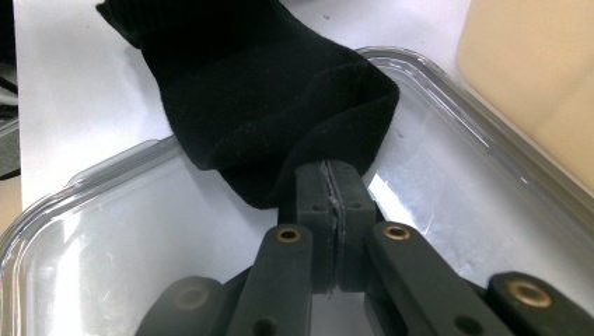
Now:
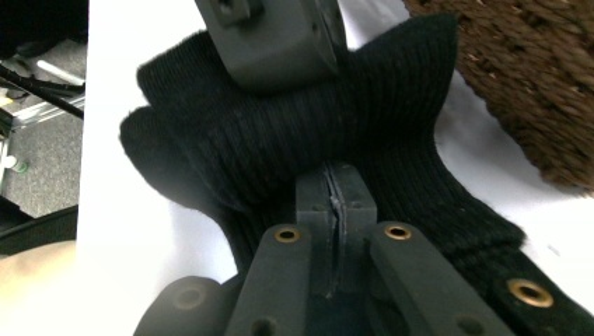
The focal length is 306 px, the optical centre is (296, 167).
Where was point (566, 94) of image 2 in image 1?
out of view
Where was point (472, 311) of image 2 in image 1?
on the gripper
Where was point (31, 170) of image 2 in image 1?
out of view
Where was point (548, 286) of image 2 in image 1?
on the gripper
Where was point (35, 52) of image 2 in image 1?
out of view
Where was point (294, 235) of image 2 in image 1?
on the gripper
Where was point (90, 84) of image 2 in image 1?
out of view
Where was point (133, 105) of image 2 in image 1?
[53, 6]
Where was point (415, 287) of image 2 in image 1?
on the gripper
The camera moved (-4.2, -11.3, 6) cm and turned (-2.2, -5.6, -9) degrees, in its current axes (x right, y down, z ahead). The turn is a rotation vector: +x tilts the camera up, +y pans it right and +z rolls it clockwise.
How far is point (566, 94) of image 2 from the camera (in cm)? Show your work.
Match in image 1: out of view, so can't triangulate
Depth: about 9.4 cm
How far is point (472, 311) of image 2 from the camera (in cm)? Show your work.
Match in image 1: it moves with the camera, so can't triangulate
Depth: about 4.5 cm
